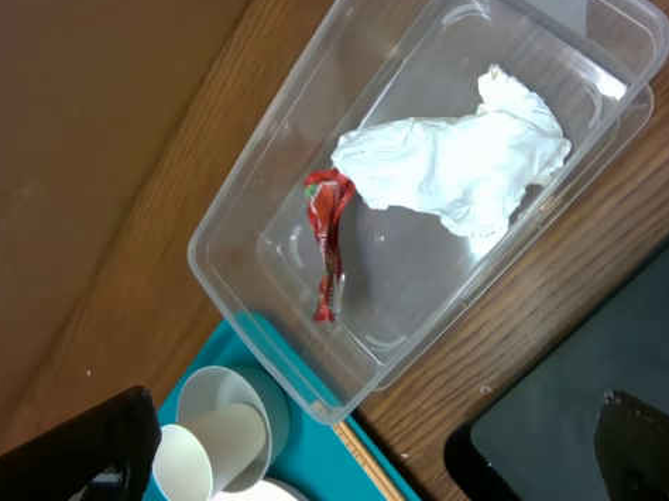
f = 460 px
From the jaws, how far left or right is the red wrapper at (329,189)? (Unit: centimeters)
=> left by 4
From the jaws, how far left or right is the white tissue? (Unit: centimeters)
=> right by 6
Is the gripper going to be short of the white tissue even after moving 50 cm in the direction it points?
=> no
Tell me whether the jaws would still fall short of the red wrapper once pushed 60 cm along their axis.
=> no
